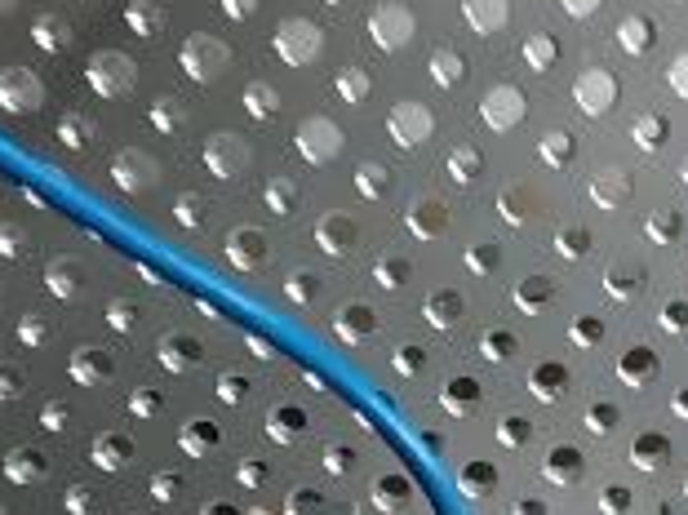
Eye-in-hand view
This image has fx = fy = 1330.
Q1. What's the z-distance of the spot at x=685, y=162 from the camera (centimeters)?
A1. about 28.3 cm

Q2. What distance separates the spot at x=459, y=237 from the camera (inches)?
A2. about 11.5 in

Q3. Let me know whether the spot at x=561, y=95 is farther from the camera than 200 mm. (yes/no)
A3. yes

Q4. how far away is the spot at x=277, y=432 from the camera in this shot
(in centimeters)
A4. about 30.4 cm

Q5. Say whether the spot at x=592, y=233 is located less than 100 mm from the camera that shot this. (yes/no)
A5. no

